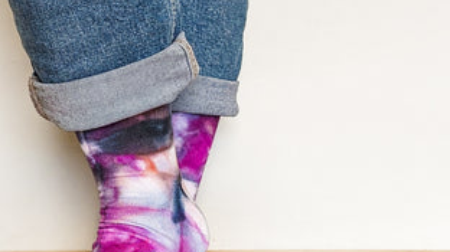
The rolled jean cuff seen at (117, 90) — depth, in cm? 130cm
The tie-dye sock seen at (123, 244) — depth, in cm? 138cm
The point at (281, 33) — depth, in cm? 165cm
